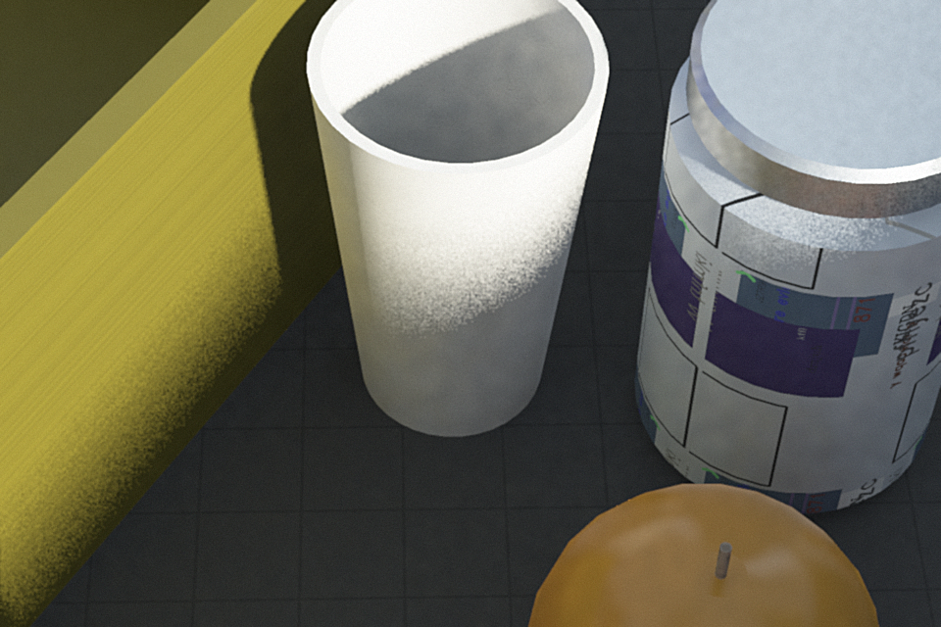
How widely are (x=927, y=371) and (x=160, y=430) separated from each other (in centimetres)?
18.5

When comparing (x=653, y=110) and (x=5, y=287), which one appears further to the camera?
(x=653, y=110)

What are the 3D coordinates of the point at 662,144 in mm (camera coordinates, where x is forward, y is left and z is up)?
(635, -54, 48)

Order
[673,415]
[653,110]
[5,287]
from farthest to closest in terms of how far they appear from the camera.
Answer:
[653,110] > [673,415] > [5,287]

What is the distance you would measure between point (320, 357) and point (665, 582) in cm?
15.3

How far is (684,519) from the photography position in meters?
0.47

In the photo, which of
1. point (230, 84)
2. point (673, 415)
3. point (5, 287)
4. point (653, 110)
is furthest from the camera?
point (653, 110)

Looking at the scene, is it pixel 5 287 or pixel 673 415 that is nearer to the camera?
pixel 5 287

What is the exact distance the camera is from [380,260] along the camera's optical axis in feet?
1.69

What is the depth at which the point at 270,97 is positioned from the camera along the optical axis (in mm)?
522

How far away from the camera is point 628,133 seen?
637 millimetres

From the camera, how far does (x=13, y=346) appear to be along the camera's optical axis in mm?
468

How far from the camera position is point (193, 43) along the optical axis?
1.598 ft

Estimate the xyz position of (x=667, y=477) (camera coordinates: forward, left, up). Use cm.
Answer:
(56.4, -4.9, -4.1)

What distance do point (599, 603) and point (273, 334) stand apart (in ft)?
0.50

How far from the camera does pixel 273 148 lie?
53.6 cm

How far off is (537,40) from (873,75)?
3.38 inches

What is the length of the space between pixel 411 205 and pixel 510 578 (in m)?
0.11

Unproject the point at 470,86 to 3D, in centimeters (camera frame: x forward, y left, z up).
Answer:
(54.3, 0.0, 5.5)

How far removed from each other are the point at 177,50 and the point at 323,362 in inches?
4.85

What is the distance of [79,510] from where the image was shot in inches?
20.85

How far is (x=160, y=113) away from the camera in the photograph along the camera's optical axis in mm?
480

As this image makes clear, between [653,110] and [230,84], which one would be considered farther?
[653,110]
